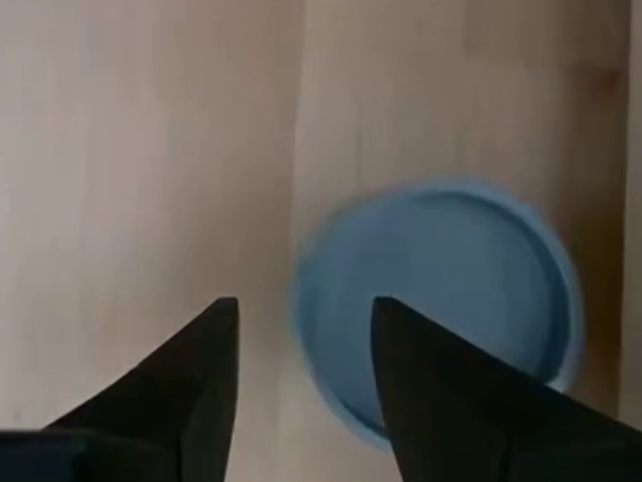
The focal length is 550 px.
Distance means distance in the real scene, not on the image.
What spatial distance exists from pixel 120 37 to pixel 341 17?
0.199ft

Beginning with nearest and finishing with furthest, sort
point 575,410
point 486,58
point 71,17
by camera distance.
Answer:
point 575,410
point 71,17
point 486,58

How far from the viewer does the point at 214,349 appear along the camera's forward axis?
79mm

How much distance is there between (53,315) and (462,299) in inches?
4.25

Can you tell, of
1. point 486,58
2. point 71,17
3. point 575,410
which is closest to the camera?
point 575,410

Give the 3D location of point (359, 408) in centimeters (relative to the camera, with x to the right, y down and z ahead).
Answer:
(0.9, 4.3, 14.4)

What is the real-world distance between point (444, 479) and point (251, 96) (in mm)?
106

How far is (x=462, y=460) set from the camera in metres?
0.072

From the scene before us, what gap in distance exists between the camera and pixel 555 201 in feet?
0.539

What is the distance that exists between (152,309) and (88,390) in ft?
0.091

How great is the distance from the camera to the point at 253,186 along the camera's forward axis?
0.148 m

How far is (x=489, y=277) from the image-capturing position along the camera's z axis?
5.80 inches

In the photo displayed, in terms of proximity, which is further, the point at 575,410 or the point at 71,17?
the point at 71,17

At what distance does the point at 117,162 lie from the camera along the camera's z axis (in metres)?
0.140

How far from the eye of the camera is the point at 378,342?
0.102 m

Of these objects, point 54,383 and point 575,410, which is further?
point 54,383

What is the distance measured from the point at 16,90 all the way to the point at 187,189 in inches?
2.08

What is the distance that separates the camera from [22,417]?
13.7 centimetres

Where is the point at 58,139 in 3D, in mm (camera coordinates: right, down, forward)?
(-70, -27, 137)

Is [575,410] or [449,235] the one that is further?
[449,235]

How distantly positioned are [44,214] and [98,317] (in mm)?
31

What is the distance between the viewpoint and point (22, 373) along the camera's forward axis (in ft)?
0.449

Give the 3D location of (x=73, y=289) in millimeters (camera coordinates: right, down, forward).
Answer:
(-66, 13, 139)
